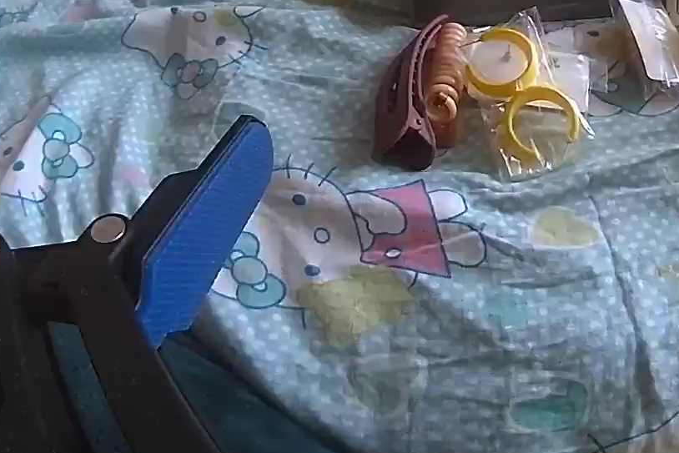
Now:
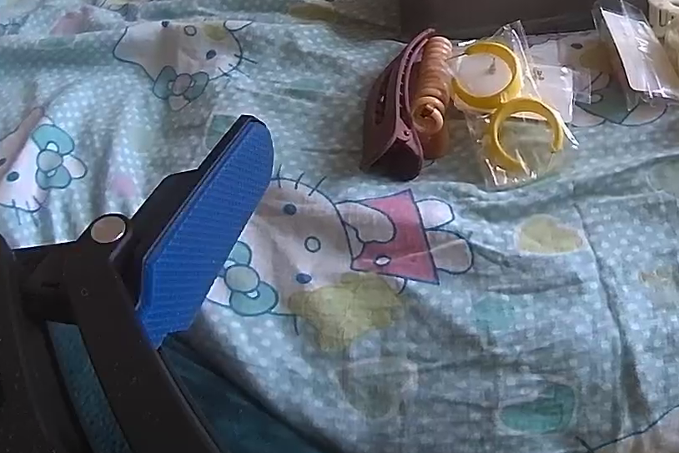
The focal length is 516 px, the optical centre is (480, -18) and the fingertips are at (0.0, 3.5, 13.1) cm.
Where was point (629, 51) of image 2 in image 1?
[646, 39]
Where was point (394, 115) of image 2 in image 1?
[406, 104]
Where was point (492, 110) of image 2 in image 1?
[507, 98]
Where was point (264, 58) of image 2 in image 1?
[274, 45]
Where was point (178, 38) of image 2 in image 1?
[187, 25]
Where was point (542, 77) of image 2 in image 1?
[558, 64]
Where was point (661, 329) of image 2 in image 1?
[677, 325]
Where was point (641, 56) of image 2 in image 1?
[659, 44]
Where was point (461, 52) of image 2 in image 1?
[476, 38]
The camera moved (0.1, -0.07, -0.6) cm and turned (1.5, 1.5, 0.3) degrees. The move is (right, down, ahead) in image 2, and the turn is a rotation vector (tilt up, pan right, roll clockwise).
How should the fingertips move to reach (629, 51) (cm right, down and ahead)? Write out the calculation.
In image 1: (646, 39)
Lens distortion: small
With the camera's turn undone = (646, 39) rotated by (-1.5, -1.5, -0.3) degrees = (632, 51)
Shift in x = 632 - 629 = 3 px, too small to triangulate
Depth ~ 29.1 cm
Right of the camera ~ 8.7 cm
Down from the camera ~ 4.0 cm
Offset = (right, down, depth) - fingertips = (8.7, 4.0, 29.1) - (0.0, 3.5, 13.1) = (8.7, 0.5, 16.0) cm
Between the fingers? no
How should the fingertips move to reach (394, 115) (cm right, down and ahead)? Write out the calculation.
In image 1: (406, 104)
Lens distortion: small
With the camera's turn undone = (406, 104) rotated by (-1.5, -1.5, -0.3) degrees = (392, 119)
Shift in y = 119 - 115 = 4 px, too small to triangulate
Depth ~ 23.4 cm
Right of the camera ~ -4.0 cm
Down from the camera ~ 6.3 cm
Offset = (right, down, depth) - fingertips = (-4.0, 6.3, 23.4) - (0.0, 3.5, 13.1) = (-4.0, 2.8, 10.3) cm
Between the fingers? no
